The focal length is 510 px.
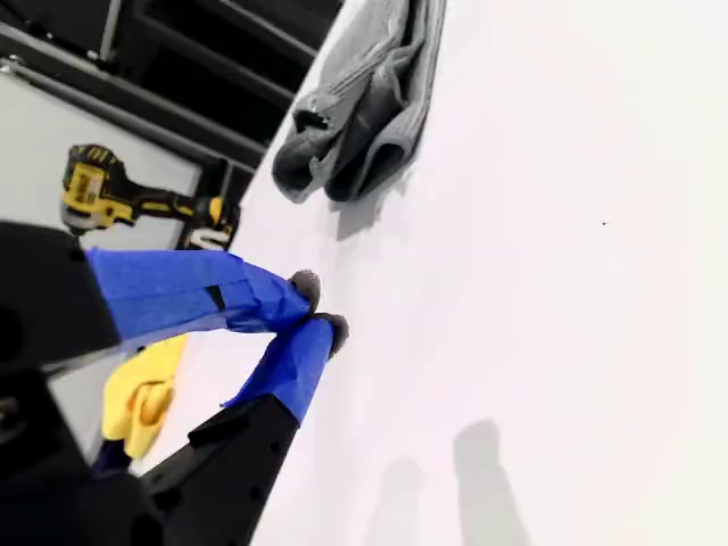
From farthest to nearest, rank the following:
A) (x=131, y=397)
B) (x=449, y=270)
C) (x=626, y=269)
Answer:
(x=131, y=397) → (x=449, y=270) → (x=626, y=269)

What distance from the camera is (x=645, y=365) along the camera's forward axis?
0.125 meters

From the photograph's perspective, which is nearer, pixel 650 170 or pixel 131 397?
pixel 650 170

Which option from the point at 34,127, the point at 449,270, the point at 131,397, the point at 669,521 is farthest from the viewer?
the point at 34,127

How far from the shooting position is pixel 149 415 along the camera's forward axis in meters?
0.537

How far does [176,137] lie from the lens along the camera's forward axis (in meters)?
1.030

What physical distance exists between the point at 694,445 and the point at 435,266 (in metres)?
0.120

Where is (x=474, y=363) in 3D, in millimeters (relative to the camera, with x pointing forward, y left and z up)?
(174, -37, -31)

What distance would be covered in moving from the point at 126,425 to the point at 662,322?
1.783 feet

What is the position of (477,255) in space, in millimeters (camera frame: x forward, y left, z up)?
(195, -42, 6)

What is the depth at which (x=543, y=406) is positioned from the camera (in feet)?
0.476

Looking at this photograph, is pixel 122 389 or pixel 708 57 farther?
pixel 122 389

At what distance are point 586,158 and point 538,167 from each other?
2.0cm

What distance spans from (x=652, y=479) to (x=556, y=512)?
0.027m

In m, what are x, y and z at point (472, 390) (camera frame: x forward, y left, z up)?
(0.170, -0.035, -0.039)

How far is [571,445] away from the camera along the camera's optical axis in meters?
0.134

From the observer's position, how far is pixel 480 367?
0.561ft

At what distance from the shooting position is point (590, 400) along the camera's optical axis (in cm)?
13.4

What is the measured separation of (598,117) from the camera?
0.168 metres

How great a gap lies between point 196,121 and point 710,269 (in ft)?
3.582

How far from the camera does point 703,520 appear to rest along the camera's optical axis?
102 millimetres

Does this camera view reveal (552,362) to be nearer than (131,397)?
Yes
